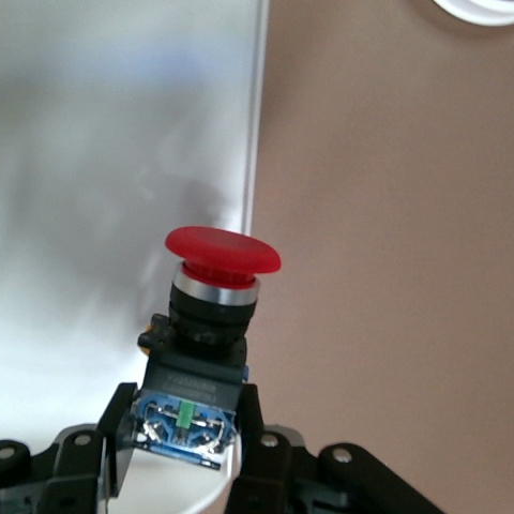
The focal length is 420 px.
length the red button please
Use inches. Just the number.
1.5

